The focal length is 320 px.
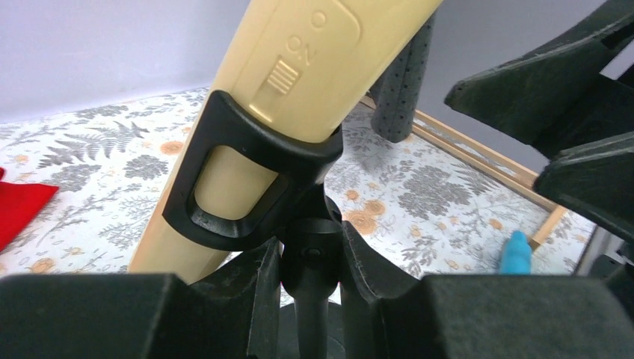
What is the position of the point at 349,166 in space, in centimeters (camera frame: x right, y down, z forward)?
(5.2, -2.8, 54.1)

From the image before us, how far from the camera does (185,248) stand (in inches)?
3.84

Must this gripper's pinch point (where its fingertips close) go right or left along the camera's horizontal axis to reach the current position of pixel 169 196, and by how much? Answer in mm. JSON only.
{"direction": "left", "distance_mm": 38}

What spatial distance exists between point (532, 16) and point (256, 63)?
67.3 centimetres

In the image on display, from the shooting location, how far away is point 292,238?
0.11 meters

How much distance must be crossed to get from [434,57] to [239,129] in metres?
0.72

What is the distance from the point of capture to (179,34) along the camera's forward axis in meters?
0.62

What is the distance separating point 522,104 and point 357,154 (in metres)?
0.40

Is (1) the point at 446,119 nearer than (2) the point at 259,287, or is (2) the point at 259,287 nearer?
(2) the point at 259,287

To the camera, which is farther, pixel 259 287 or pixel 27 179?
pixel 27 179

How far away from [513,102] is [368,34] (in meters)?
0.15

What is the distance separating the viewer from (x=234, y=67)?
0.224ft

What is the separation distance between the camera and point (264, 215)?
9.0 centimetres

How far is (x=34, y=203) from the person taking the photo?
1.204 feet

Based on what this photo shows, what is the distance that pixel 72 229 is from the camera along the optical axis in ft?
1.19

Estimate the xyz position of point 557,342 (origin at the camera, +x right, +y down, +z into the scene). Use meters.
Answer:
(0.022, 0.015, 0.030)

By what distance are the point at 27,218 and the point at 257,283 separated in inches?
16.40

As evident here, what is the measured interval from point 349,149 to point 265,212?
0.51 meters

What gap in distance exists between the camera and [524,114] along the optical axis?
0.18 metres

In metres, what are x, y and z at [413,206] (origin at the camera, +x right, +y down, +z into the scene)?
(0.143, 0.035, 0.485)

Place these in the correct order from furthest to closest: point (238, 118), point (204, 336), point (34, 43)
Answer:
point (34, 43), point (238, 118), point (204, 336)

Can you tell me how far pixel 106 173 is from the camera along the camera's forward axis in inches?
17.29

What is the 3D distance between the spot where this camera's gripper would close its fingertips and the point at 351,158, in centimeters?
41.8

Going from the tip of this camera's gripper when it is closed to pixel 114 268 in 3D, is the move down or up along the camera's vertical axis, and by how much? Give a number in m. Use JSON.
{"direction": "down", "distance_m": 0.071}

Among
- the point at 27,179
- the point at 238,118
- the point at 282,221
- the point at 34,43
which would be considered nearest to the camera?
the point at 238,118

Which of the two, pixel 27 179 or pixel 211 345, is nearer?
pixel 211 345

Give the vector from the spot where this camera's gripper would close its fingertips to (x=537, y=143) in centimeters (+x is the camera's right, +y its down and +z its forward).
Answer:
(13.7, -4.3, 4.7)
